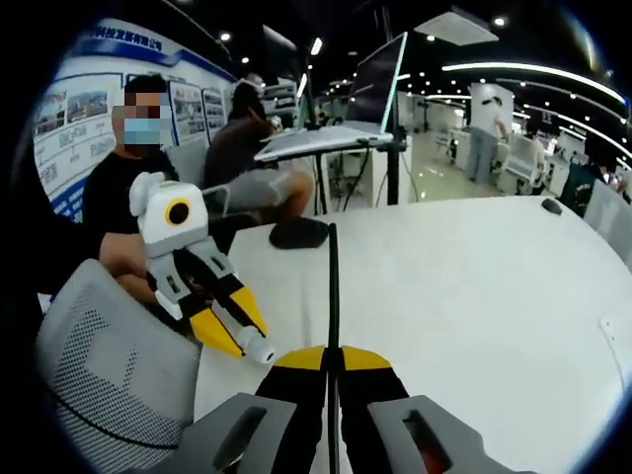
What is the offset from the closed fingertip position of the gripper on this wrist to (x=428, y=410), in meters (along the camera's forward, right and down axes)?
(-0.081, 0.029, -0.009)

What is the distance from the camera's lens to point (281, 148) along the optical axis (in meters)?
0.379

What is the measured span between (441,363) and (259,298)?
0.223m

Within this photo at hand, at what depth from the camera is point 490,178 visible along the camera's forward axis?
239.0 cm

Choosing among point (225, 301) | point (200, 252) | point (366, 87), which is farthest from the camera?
point (366, 87)

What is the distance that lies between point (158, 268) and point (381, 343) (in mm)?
229

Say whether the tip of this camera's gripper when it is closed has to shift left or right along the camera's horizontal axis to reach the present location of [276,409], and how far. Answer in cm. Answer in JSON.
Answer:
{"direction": "left", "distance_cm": 1.8}

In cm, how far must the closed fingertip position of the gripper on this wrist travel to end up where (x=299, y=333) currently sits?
9.2

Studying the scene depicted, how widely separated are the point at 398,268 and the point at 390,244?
5.7 centimetres

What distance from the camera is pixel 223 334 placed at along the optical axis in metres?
0.136

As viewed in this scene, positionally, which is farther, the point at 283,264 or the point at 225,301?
the point at 283,264

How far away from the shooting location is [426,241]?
31.4 cm

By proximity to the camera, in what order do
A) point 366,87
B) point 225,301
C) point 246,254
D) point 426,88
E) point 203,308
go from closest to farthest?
point 203,308, point 225,301, point 246,254, point 366,87, point 426,88

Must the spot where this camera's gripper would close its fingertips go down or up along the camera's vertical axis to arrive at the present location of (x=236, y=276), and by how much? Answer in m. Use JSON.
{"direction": "up", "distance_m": 0.031}

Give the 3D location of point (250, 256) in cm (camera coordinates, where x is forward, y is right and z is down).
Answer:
(33.3, -12.1, 1.9)

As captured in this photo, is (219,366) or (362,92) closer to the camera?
(219,366)

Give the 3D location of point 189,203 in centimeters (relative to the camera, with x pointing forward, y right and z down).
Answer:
(16.7, -12.8, -3.9)

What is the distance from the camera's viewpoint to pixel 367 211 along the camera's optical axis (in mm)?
419

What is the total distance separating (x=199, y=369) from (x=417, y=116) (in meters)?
6.123

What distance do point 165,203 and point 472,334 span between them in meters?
0.329

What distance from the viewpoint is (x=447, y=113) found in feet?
12.437

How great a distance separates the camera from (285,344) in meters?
0.196

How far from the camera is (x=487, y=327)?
0.168m

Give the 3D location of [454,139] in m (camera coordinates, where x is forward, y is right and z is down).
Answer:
(2.962, 2.436, -1.948)

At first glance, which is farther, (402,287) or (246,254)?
(246,254)

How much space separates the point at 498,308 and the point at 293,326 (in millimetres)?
250

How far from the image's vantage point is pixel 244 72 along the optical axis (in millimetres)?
3004
